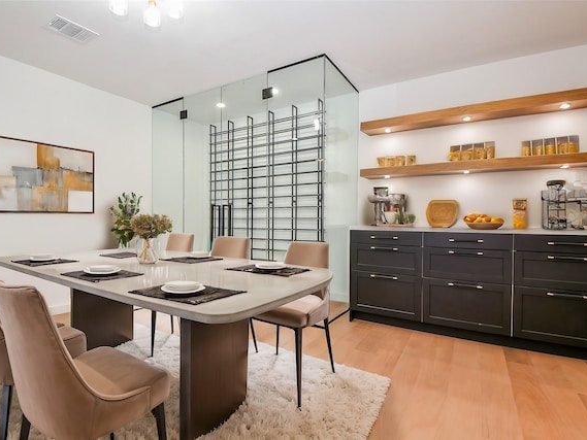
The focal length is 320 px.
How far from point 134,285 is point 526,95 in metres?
3.93

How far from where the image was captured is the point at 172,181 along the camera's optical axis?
484 cm

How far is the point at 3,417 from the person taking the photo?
136 cm

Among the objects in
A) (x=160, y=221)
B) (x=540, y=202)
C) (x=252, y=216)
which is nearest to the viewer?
(x=160, y=221)

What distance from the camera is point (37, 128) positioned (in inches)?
143

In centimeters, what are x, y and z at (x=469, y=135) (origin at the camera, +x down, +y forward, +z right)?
(-93, 361, 194)

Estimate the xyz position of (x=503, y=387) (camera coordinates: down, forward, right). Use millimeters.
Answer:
(1134, 2216, 1418)

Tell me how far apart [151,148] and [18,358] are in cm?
440

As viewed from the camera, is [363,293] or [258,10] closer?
[258,10]

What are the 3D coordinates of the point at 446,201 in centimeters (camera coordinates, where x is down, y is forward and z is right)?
(-21, 367, 171)

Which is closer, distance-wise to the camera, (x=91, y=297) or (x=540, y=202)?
(x=91, y=297)

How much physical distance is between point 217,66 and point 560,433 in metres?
4.09

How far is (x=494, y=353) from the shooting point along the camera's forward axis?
9.19 ft

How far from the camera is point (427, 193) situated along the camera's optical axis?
3813 millimetres

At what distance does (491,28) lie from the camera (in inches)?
111

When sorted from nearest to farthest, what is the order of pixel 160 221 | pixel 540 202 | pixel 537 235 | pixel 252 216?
pixel 160 221, pixel 537 235, pixel 540 202, pixel 252 216

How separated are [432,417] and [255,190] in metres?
3.33

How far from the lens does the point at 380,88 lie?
13.4 feet

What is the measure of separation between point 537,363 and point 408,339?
3.23 ft

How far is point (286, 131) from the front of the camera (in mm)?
4163

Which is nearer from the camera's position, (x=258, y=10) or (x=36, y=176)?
(x=258, y=10)

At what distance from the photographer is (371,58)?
3.35 m

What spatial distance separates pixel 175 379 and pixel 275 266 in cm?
106
